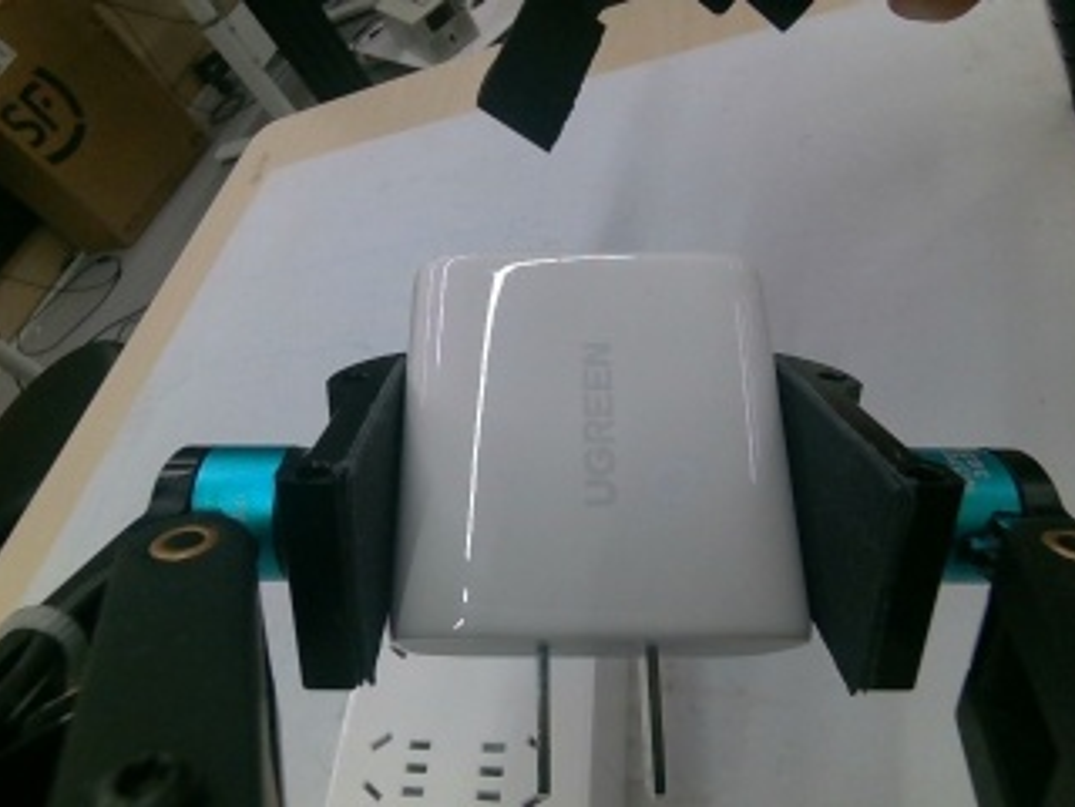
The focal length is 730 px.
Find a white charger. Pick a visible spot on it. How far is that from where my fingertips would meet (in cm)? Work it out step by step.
Where the fingertips would meet: pixel (583, 451), depth ≈ 11.4 cm
White charger: pixel (596, 529), depth ≈ 8.5 cm
Ahead = object depth − fingertip depth = 8.5 − 11.4 = -2.9 cm
Right of the fingertips ≈ -0.1 cm
Down from the fingertips ≈ 0.7 cm
Straight-line distance = √(ahead² + right² + down²) = √((-2.9)² + (-0.1)² + 0.7²) = 3.0 cm
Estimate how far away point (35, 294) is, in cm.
234.4
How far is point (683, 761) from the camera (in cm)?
21.5
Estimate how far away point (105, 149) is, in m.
2.29
